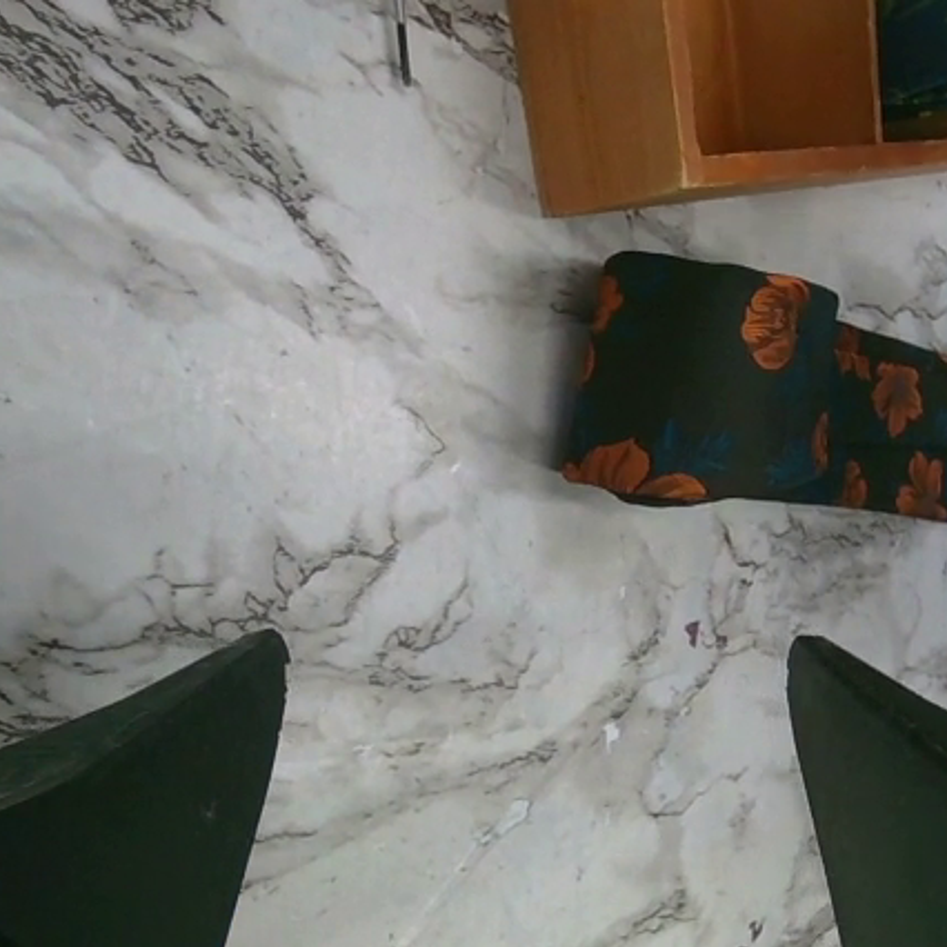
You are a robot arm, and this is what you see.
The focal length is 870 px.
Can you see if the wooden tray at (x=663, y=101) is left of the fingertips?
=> No
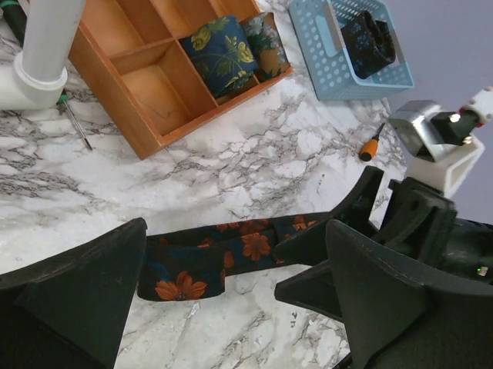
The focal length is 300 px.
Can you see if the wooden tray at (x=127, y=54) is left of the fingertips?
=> Yes
